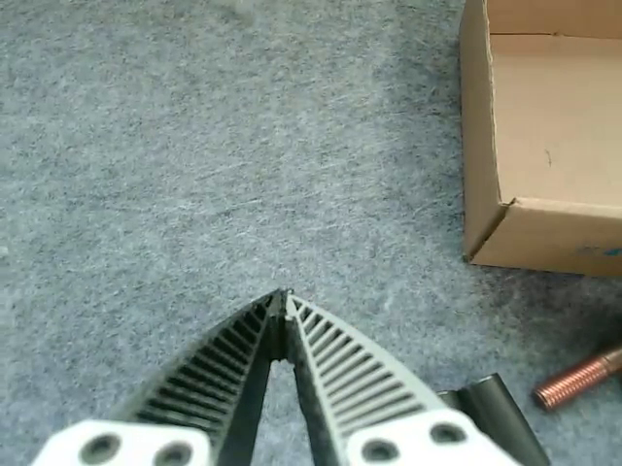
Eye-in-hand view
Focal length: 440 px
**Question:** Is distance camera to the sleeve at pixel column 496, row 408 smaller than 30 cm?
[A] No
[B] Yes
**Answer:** [B]

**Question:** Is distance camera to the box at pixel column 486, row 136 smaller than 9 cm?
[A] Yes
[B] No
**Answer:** [B]

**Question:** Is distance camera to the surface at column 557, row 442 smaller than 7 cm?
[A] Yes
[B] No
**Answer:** [B]

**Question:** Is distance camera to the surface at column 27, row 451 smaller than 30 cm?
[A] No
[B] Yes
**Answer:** [B]

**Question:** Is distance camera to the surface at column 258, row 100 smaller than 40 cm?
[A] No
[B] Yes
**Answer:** [B]

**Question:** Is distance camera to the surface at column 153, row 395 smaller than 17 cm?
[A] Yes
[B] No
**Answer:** [A]

